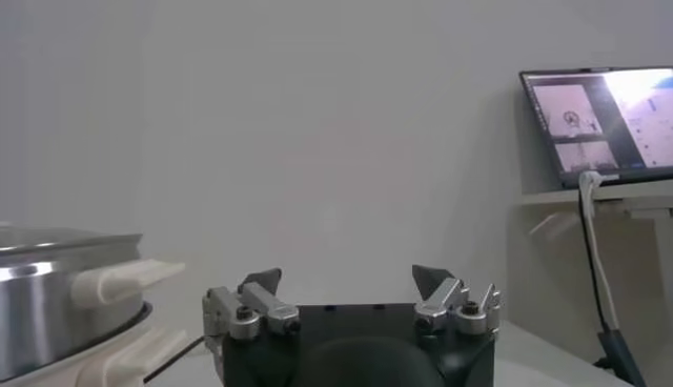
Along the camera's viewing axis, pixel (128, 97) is 23.5 inches out.
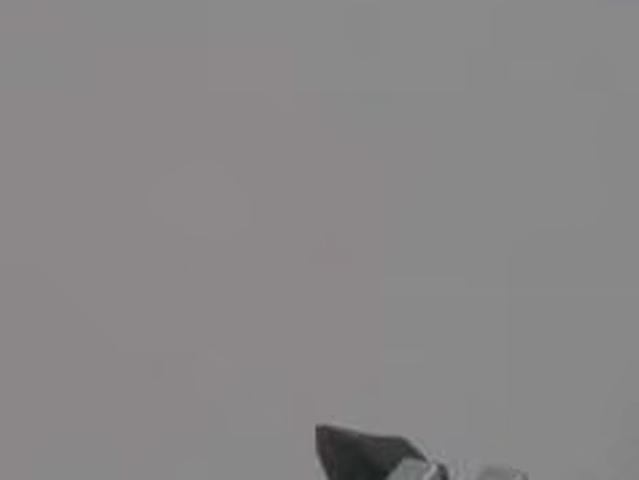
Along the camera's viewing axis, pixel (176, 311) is 22.6 inches out.
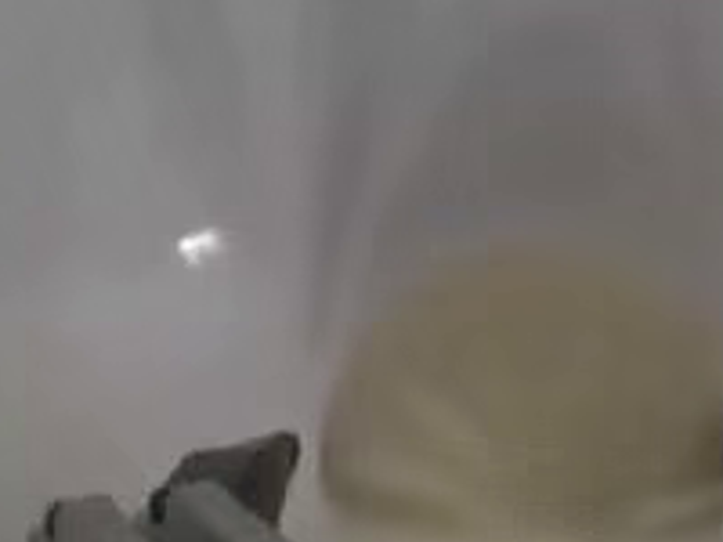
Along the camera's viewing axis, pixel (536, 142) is 9.5 inches out.
